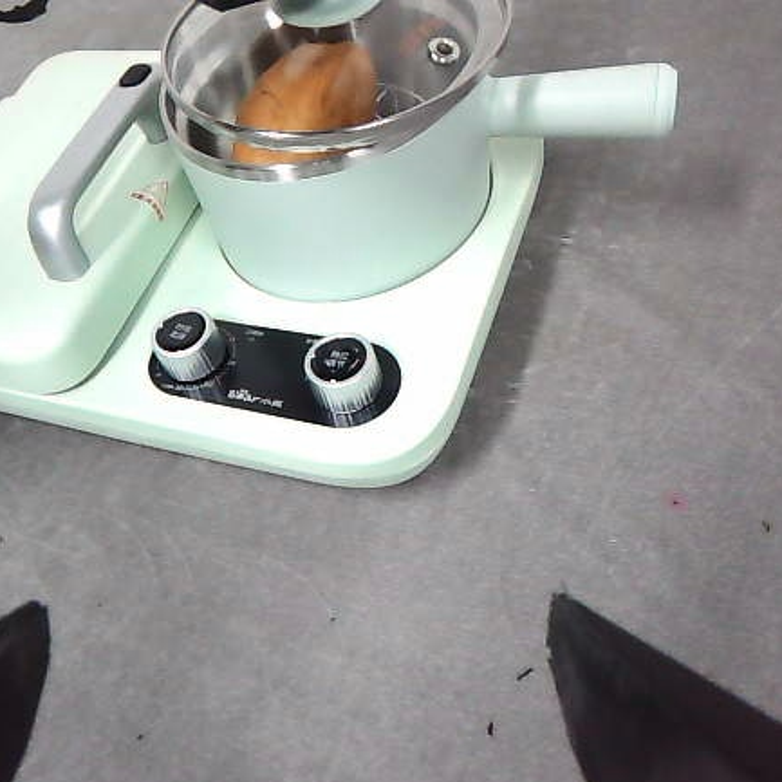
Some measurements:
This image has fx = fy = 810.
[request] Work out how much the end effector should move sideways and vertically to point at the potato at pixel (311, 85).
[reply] Right by 0.6 centimeters, up by 8.4 centimeters
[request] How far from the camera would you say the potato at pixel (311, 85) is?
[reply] About 37.6 centimeters
